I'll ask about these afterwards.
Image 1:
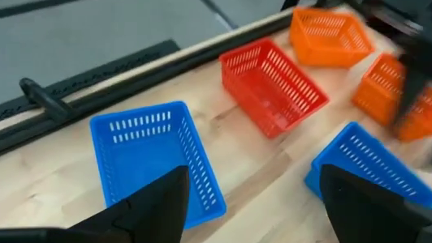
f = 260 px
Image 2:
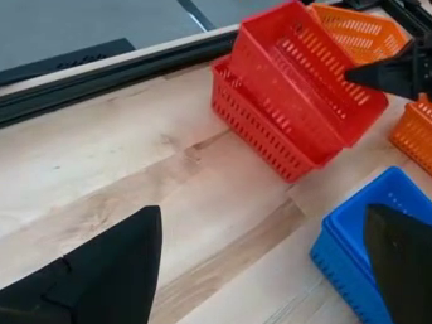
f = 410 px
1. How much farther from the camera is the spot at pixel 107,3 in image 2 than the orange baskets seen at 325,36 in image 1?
48.6 inches.
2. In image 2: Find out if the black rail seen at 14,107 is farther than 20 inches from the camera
No.
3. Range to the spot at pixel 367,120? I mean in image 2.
17.0 inches.
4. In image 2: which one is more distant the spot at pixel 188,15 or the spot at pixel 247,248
The spot at pixel 188,15.
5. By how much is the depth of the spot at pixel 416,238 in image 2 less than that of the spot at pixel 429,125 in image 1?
13.5 inches.
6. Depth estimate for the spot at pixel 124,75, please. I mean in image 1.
15.9 inches.
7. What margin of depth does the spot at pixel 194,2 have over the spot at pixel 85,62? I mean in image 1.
19.2 inches.
